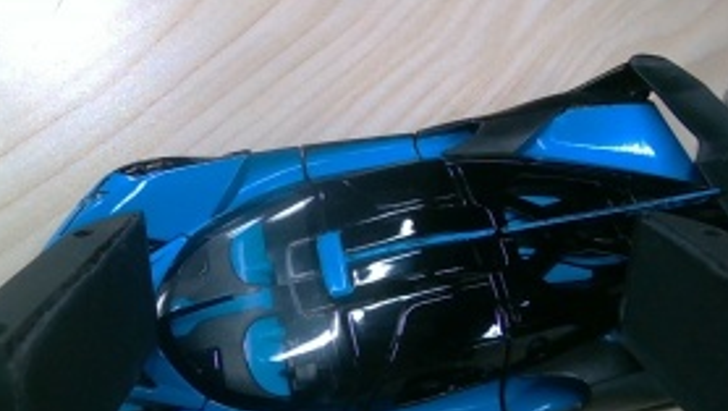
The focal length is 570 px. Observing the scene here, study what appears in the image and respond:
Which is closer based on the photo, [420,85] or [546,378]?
[546,378]

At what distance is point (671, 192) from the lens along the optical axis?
0.114 m

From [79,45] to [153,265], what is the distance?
8.7cm

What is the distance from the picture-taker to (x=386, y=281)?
0.306 ft

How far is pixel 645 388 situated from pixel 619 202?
0.034 meters

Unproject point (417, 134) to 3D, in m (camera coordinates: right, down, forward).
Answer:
(0.011, -0.015, 0.124)

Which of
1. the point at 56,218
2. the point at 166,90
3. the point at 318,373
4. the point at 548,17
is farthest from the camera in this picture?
the point at 548,17

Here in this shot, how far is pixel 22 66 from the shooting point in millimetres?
151

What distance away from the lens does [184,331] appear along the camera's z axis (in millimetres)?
97

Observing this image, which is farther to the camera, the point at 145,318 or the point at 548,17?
the point at 548,17

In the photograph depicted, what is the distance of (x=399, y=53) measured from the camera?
166 mm

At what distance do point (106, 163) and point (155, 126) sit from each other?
0.016 m

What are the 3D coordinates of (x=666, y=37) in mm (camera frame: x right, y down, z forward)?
(92, -51, 178)

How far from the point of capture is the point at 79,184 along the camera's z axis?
135mm

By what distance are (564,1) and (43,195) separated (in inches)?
6.37

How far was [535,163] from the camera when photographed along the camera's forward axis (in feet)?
0.374

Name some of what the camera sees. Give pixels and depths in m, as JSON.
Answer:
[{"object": "glossy blue-and-black toy racing car", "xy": [367, 312], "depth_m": 0.092}]

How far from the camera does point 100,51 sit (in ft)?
0.514
